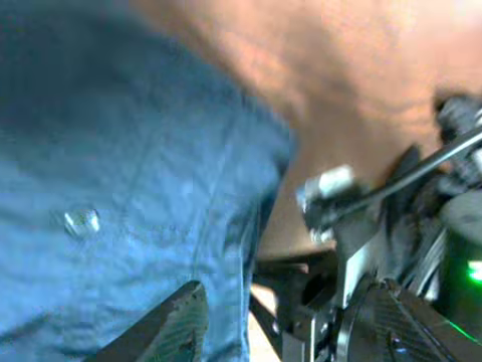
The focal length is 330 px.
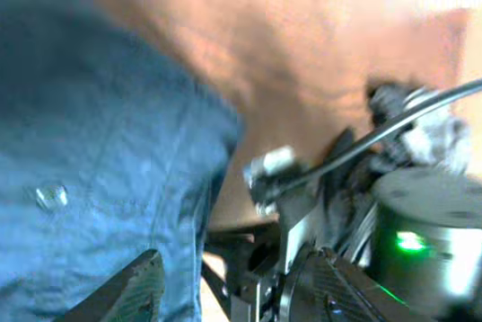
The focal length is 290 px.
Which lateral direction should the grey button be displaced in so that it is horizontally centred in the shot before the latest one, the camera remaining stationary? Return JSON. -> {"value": "right"}
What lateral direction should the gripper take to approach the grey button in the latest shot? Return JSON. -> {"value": "left"}
